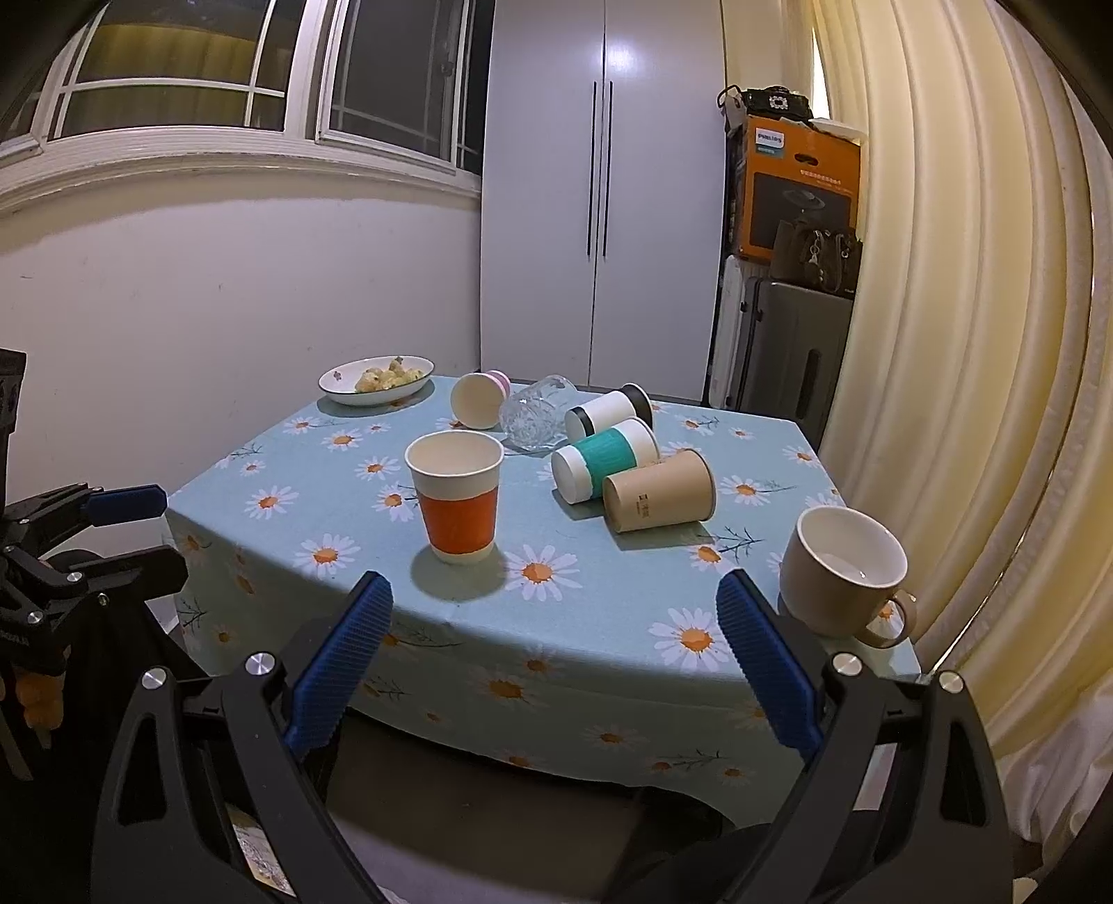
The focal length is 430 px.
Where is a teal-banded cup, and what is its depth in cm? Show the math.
Position in the image: (581, 466)
Endpoints: (556, 483), (655, 439)
Size in pixels = sqrt((655 - 556)**2 + (483 - 439)**2) = 108 px
True size ~ 10.5 cm
Depth = focal length * true size / size in pixels = 430 * 10.5 / 108 = 41.8 cm
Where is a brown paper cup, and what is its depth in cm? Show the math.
Position in the image: (674, 491)
Endpoints: (654, 465), (664, 525)
Size in pixels = sqrt((664 - 654)**2 + (525 - 465)**2) = 61 px
True size ~ 5.3 cm
Depth = focal length * true size / size in pixels = 430 * 5.3 / 61 = 37.4 cm
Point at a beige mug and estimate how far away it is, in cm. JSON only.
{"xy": [860, 553], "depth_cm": 28.1}
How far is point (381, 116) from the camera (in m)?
0.913
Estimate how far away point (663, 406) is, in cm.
66.5
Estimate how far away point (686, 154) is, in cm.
129.2
